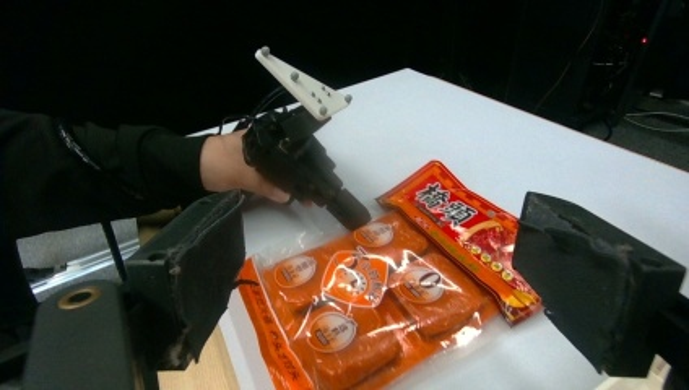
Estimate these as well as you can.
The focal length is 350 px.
how far away is the red packet @ (463, 223) from the camera in this shot
[1] 26.8 inches [2] 13.5 inches

[2]

how far away is the spot at (43, 202) from the camera in this shot
[1] 8.1 inches [2] 13.5 inches

[2]

how far away is the spot at (496, 286) from the camera in this shot
[1] 3.0 inches [2] 1.6 inches [3] 5.7 inches [4] 10.9 inches

[4]

how far away is the spot at (668, 43) from the camera in this shot
[1] 44.0 inches [2] 66.9 inches [3] 28.9 inches [4] 19.0 inches

[2]

how far away is the spot at (472, 346) from the camera in this shot
[1] 20.3 inches [2] 10.2 inches

[2]

how far away is the spot at (491, 116) from the camera in this shot
[1] 10.7 inches [2] 21.2 inches

[2]

Let me know the depth of the spot at (551, 57).
[1] 54.9 inches [2] 25.1 inches [3] 120.1 inches [4] 11.5 inches

[1]

